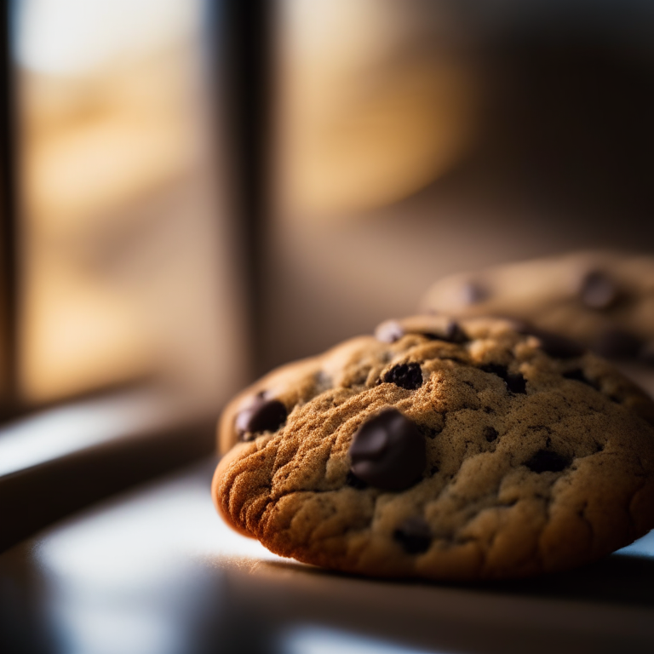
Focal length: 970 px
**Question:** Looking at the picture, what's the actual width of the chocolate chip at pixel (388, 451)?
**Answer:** 1.1 cm

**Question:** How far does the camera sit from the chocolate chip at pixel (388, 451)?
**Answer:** 14.7 cm

